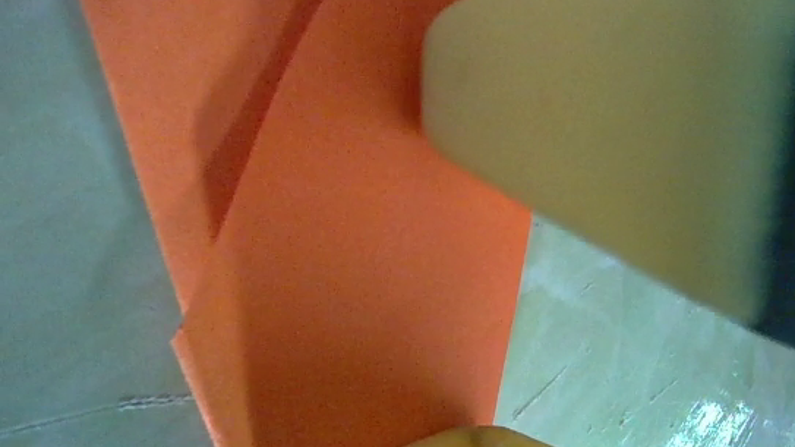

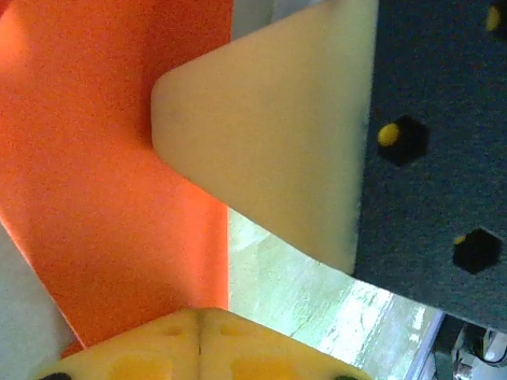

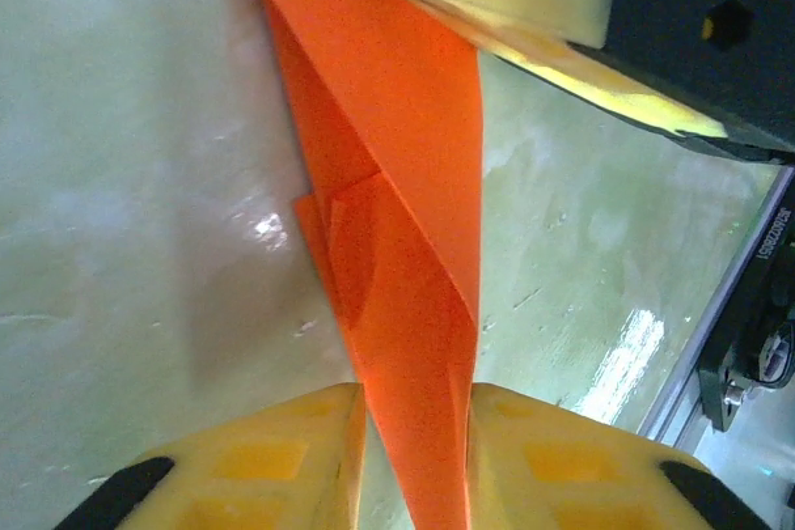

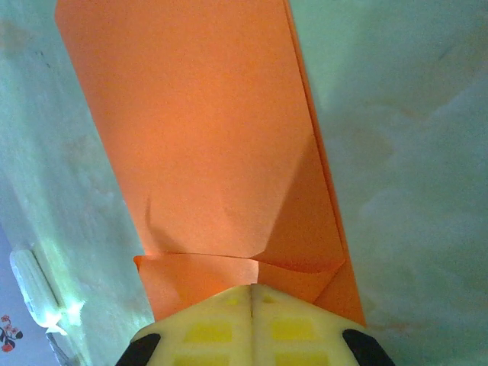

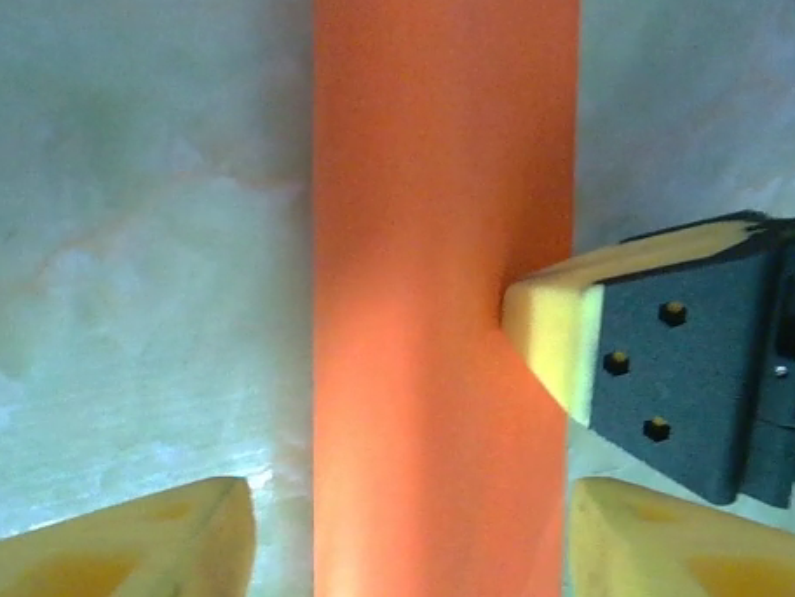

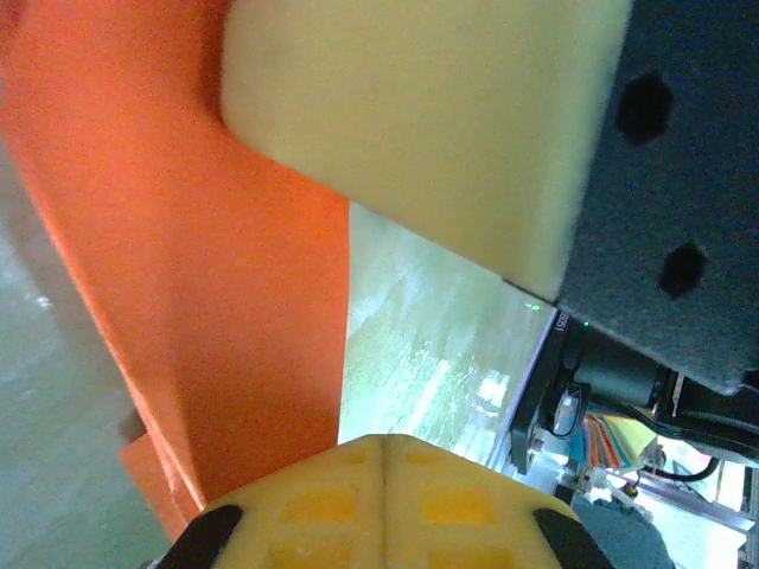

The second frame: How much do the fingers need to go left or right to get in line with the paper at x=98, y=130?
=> 16 mm to the left
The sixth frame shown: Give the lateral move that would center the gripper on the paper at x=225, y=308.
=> 22 mm to the left
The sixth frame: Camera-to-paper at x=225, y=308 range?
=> 64 mm
